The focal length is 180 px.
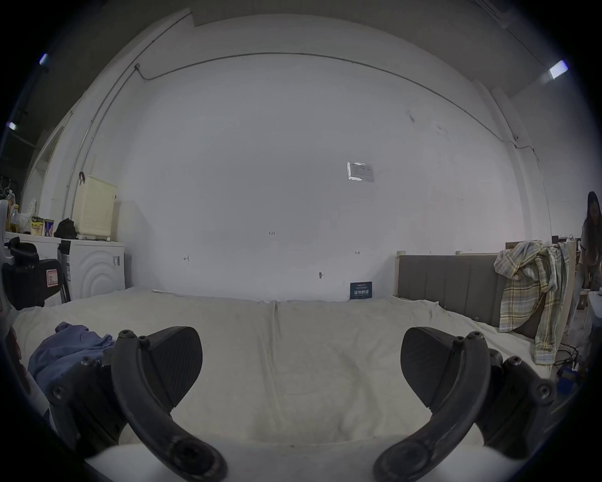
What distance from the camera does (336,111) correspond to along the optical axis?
1322 mm

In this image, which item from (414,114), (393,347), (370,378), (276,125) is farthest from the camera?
(414,114)

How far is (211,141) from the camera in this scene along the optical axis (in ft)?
3.987

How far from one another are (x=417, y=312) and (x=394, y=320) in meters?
0.162

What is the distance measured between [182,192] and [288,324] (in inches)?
48.48

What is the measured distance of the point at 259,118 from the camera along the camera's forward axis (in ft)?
4.137

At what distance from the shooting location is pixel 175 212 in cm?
115.5

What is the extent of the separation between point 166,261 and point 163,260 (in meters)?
0.029

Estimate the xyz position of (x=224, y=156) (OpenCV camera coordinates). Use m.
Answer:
(-0.595, -0.662, 1.217)

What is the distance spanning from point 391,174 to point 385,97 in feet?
3.366

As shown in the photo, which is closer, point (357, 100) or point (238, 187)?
point (238, 187)

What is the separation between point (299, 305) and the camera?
3.316ft

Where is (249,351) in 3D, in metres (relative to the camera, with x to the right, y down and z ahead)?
(-0.163, 0.348, 0.481)

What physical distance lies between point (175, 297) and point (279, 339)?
0.796 meters

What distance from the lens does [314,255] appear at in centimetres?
122.2

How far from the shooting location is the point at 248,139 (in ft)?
4.073

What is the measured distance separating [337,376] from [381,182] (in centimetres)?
137.5

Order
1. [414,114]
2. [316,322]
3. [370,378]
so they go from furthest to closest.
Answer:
[414,114] > [316,322] > [370,378]

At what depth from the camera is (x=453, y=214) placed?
1381mm

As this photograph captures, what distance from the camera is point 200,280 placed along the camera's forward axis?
3.731 feet

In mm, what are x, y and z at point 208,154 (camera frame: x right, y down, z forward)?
(-750, -703, 1206)

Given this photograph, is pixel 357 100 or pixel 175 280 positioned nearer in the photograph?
pixel 175 280

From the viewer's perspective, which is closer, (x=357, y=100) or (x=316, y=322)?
(x=316, y=322)
